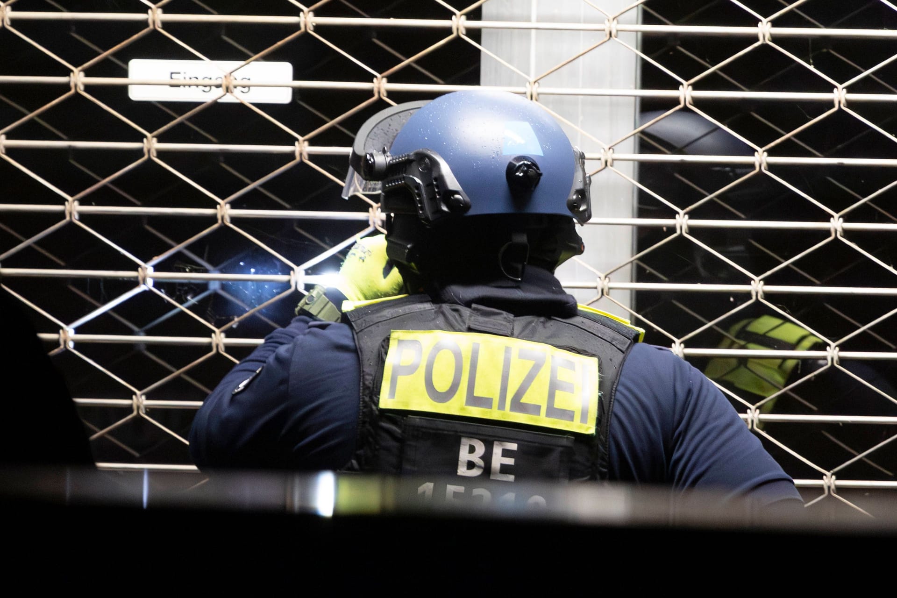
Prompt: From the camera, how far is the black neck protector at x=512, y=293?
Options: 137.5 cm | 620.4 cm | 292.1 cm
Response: 137.5 cm

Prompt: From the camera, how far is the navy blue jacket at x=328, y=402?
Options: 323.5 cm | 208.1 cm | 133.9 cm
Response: 133.9 cm

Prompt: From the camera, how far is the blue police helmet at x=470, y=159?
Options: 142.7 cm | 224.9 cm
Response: 142.7 cm

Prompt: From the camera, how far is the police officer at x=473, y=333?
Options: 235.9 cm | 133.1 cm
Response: 133.1 cm

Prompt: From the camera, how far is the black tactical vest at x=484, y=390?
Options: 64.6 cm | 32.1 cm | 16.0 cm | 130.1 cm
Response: 130.1 cm

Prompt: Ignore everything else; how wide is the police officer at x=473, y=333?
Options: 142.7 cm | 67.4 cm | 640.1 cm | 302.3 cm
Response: 67.4 cm

